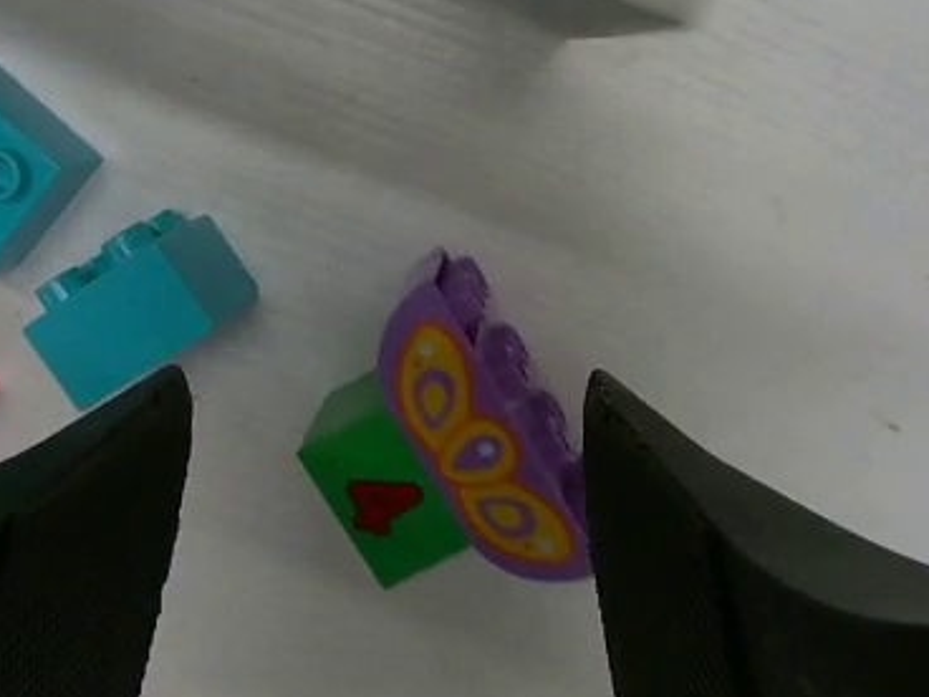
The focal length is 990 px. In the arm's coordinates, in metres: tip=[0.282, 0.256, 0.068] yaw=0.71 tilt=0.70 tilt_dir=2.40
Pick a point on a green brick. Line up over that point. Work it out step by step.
Green brick: at (354, 445)
Going straight down, the gripper lands at: (403, 350)
Error right in the image ≈ -0.008 m
Error up in the image ≈ -0.019 m
Image right, in the arm's axes = (cos(yaw), sin(yaw)) = (cos(0.71), sin(0.71)) = (0.758, 0.652)
Image up, in the arm's axes = (-sin(yaw), cos(yaw)) = (-0.652, 0.758)
Move = error right * image right + error up * image up = -0.008 * (0.758, 0.652) + (-0.019) * (-0.652, 0.758) = (0.006, -0.020) m
Goal = tip + move = (0.282, 0.256) + (0.006, -0.020) = (0.288, 0.236) m
Distance to move = sqrt(0.006^2 + (-0.020)^2) = 0.021 m
Lined up to begin with (within 0.02 m)? 0.021 >= 0.02, so no
